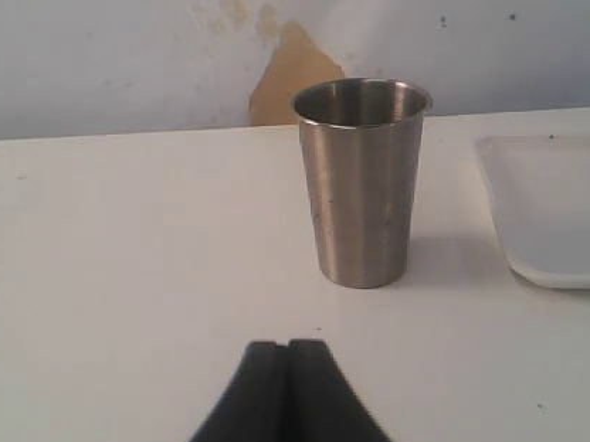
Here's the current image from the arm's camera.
Camera-to-matt white table at [34, 309] range?
A) 47.1 centimeters B) 222.8 centimeters C) 21.7 centimeters D) 102.5 centimeters
A
Find the depth of the surface at [368, 153].
A) 41.0 centimeters B) 141.8 centimeters C) 263.6 centimeters D) 76.2 centimeters
A
Find the distance between the surface at [248, 54] and the camera.
A) 111.8 centimeters B) 168.5 centimeters C) 74.1 centimeters D) 254.1 centimeters
C
